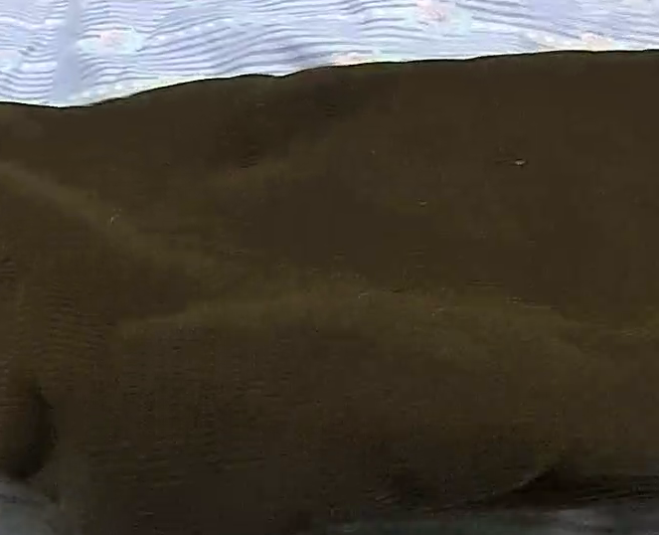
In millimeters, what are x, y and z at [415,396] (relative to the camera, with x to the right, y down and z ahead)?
(21, 29, 141)

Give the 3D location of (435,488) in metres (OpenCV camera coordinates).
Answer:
(0.027, 0.050, 0.138)

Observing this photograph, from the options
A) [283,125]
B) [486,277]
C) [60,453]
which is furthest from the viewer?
[283,125]

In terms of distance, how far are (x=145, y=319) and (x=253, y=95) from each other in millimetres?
99

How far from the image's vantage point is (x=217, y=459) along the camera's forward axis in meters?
0.134

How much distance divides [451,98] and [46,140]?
5.81 inches

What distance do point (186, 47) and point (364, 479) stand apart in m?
0.248

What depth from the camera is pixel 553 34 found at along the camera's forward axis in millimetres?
284

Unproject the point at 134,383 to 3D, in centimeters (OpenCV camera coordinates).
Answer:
(-4.6, 2.7, 13.8)

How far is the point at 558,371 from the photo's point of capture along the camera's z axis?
15.1cm

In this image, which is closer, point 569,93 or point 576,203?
point 576,203

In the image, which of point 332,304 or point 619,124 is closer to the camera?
point 332,304

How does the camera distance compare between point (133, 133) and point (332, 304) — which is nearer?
point (332, 304)

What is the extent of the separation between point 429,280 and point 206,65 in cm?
17.9

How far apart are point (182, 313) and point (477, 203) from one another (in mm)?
98

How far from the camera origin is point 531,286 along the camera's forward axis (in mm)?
173

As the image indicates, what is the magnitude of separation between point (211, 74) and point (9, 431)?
0.664 feet

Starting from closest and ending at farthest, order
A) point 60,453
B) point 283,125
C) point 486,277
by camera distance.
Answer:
point 60,453 → point 486,277 → point 283,125

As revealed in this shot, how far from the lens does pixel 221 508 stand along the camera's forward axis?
13.4cm

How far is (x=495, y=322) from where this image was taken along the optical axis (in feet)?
0.526

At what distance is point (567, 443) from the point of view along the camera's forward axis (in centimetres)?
14.2

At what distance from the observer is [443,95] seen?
8.45 inches

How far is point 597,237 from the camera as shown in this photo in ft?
0.605
